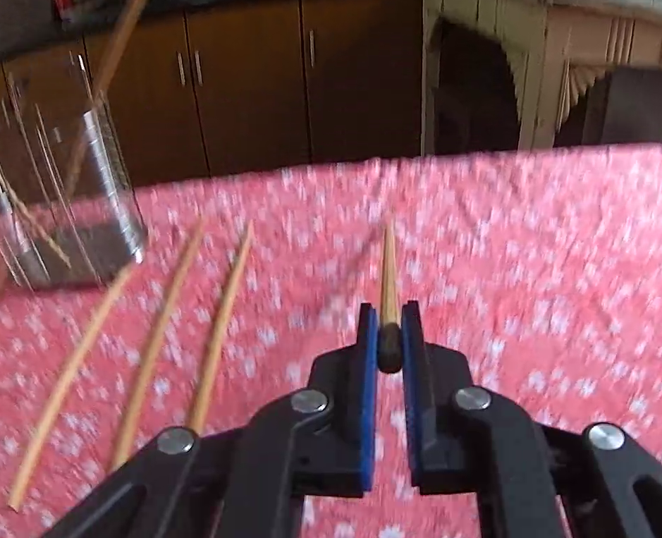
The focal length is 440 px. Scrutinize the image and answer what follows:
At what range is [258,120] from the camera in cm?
139.8

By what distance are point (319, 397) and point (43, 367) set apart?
0.273m

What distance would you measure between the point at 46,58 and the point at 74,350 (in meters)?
1.390

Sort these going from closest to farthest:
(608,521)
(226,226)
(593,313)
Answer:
(608,521) < (593,313) < (226,226)

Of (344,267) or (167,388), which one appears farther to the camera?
(344,267)

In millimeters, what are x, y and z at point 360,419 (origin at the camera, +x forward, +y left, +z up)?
(77, -5, -28)

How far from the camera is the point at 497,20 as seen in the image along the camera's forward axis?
70.1 centimetres

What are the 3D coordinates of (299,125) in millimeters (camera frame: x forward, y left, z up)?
(1426, 116, 485)

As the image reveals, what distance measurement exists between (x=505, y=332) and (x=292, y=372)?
135 mm

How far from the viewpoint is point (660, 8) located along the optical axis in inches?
20.51

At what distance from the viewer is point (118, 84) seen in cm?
123.4

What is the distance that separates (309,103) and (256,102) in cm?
17.9

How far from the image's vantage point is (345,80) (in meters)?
1.340

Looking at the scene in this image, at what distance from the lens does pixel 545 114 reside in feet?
2.128

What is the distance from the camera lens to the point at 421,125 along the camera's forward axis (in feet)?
4.859

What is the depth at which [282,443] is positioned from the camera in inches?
2.74

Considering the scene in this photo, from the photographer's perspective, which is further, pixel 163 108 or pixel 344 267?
pixel 163 108

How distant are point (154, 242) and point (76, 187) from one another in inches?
3.69

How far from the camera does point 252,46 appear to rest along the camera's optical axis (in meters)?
1.228

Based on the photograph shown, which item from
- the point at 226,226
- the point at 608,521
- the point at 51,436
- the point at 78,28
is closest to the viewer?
the point at 608,521

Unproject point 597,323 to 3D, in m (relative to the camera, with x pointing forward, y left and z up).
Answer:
(0.253, -0.178, -0.042)

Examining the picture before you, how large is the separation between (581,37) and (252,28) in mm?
997

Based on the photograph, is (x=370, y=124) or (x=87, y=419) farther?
(x=370, y=124)
